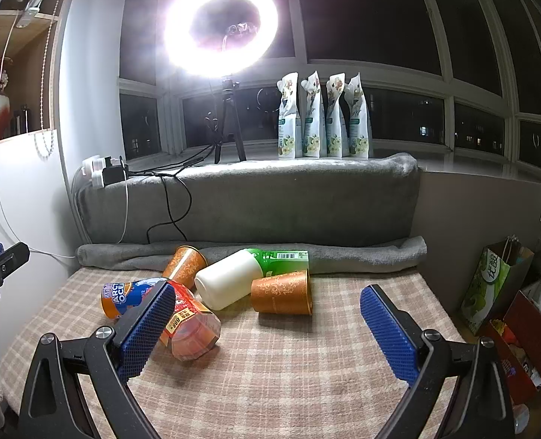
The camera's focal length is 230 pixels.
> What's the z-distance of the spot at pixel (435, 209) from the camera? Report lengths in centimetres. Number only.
40.3
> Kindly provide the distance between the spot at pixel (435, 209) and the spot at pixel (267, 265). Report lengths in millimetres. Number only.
372
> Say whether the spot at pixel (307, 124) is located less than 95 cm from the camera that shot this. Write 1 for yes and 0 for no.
1
